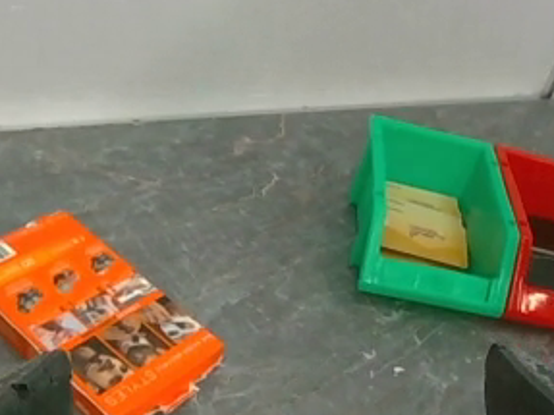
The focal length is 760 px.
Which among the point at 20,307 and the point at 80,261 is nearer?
the point at 20,307

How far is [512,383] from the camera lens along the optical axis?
0.127m

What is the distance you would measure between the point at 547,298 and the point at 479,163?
0.157 meters

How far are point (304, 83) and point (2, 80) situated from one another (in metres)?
0.325

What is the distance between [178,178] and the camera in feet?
2.268

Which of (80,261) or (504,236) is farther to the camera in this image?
(504,236)

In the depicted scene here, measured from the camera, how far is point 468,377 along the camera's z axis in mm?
574

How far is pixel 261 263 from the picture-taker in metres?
0.626

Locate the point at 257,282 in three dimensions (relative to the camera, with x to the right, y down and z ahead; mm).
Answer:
(-15, 61, 605)

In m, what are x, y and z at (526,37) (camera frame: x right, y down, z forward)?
(0.319, -0.216, 0.983)

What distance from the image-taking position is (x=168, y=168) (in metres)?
0.699

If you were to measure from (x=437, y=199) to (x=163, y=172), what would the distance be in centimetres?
25.8

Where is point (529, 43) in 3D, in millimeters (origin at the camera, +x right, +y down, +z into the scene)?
(328, -211, 993)

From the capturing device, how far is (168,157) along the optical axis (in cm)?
71.6

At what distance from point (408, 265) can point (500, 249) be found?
0.082 meters

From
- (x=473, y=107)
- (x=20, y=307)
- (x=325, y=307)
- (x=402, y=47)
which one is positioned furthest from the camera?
(x=473, y=107)

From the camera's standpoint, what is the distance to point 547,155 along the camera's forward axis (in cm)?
90.2

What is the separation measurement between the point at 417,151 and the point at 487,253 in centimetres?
12.7

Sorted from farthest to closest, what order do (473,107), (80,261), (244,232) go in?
(473,107) > (244,232) > (80,261)

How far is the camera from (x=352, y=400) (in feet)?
1.740

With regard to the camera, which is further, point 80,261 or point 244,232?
point 244,232

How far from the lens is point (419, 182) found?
728 millimetres

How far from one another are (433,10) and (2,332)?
0.611 meters
